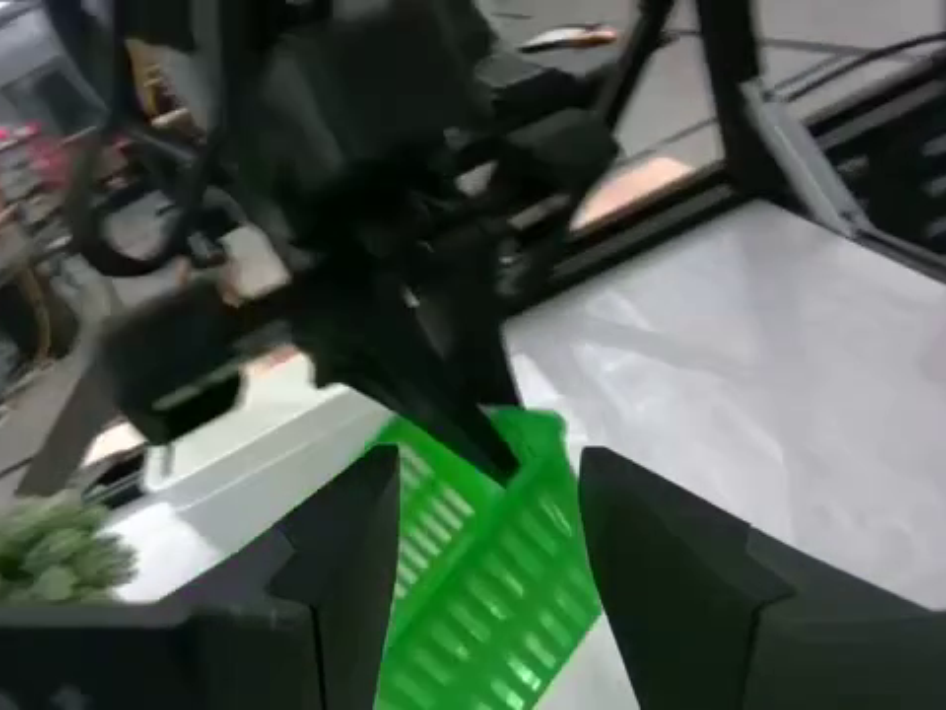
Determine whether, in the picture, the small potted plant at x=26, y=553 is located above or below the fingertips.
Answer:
below
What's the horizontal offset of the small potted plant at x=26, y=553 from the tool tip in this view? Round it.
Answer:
left 11 inches
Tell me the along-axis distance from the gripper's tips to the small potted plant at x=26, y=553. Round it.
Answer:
approximately 9 inches
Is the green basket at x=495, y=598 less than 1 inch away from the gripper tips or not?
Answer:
no
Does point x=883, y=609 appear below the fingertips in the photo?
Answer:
yes
